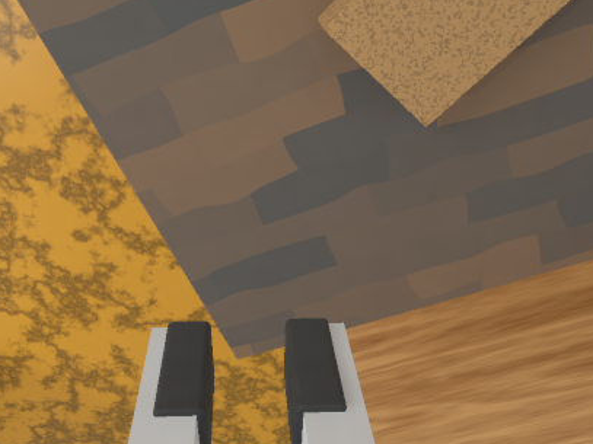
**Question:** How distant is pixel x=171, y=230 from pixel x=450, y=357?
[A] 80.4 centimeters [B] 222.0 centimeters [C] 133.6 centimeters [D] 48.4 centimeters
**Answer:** [D] 48.4 centimeters

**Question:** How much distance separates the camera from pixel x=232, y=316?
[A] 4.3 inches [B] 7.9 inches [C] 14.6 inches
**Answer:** [C] 14.6 inches

